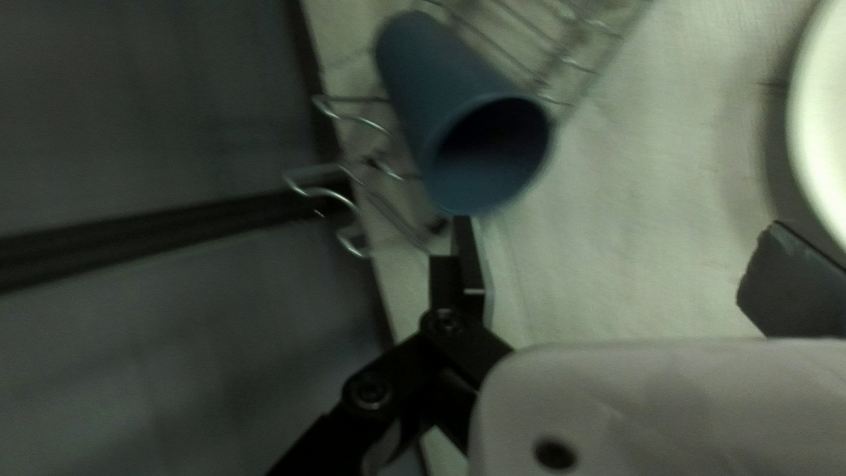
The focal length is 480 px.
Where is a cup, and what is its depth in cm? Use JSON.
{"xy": [418, 92], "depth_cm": 29.5}
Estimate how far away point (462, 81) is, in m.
0.281
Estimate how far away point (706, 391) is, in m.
0.072
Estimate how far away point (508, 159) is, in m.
0.322
